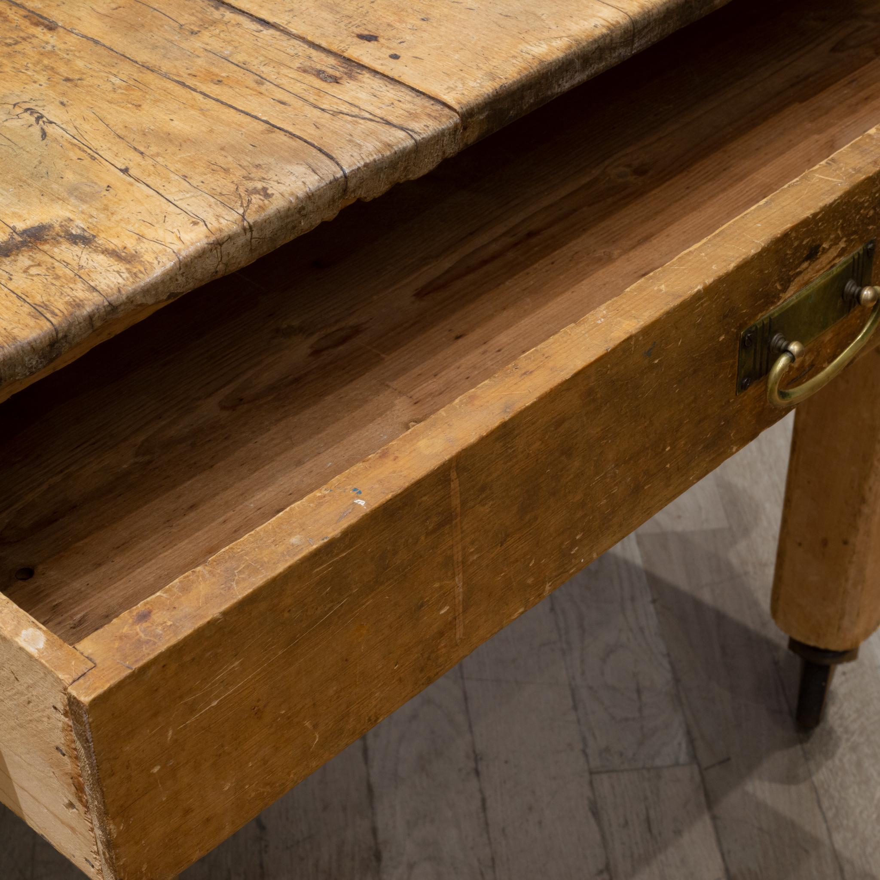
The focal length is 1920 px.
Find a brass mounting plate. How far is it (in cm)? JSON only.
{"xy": [803, 315], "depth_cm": 103.5}
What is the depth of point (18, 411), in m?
1.040
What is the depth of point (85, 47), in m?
1.030
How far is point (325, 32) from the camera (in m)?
1.036
